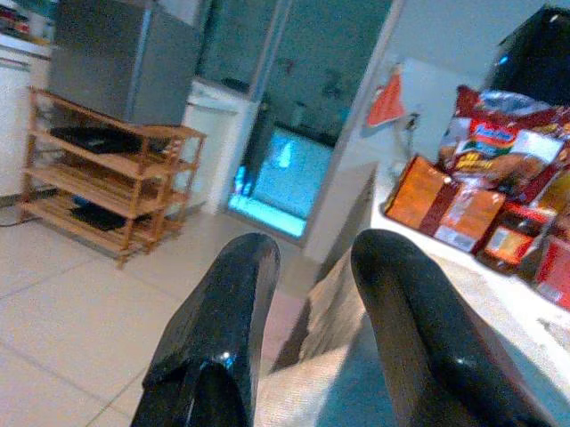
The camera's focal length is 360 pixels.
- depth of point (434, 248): 23 in
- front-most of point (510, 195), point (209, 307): Point (209, 307)
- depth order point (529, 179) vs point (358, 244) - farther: Point (529, 179)
